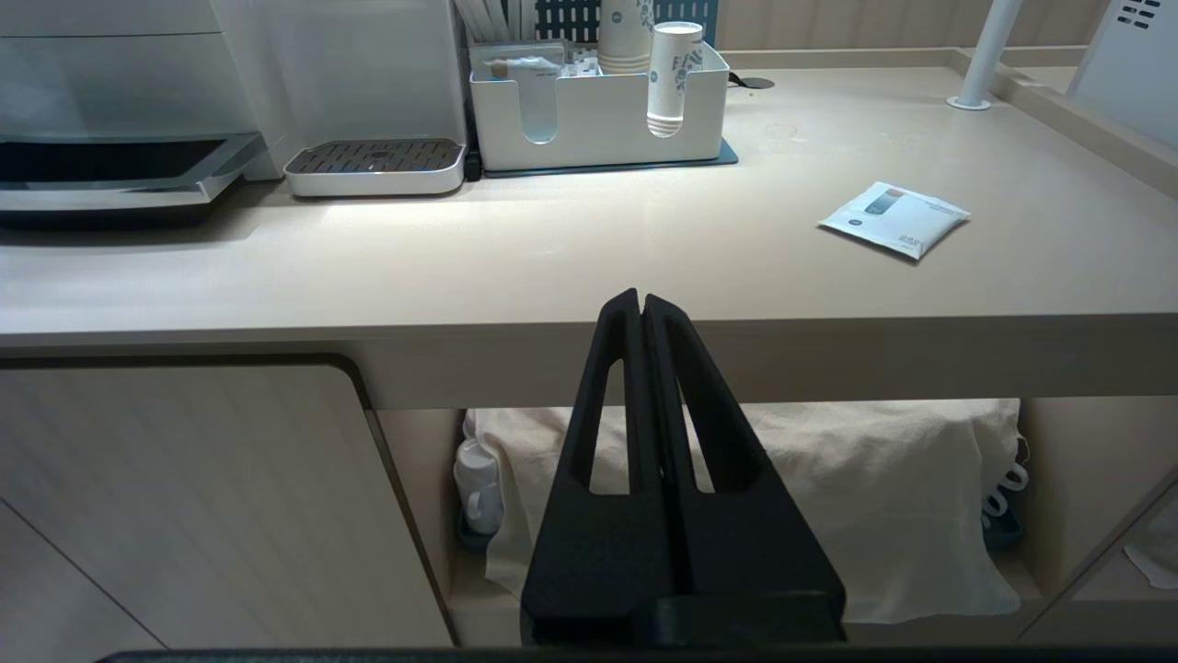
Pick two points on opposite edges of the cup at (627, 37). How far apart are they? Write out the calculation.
Actual size ≈ 6.3 cm
Opposite edges: (598, 37), (652, 37)
Apparent size = 652 - 598 = 54 px
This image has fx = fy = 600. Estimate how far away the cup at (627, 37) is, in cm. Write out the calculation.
Depth = focal length · actual size / apparent size = 600 · 6.3 / 54 = 70.0 cm
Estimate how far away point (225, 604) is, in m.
0.768
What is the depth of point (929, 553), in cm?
78.7
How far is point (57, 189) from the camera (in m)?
0.552
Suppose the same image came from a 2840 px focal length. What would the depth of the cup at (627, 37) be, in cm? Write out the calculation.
Depth = focal length · actual size / apparent size = 2840 · 6.3 / 54 = 331.3 cm
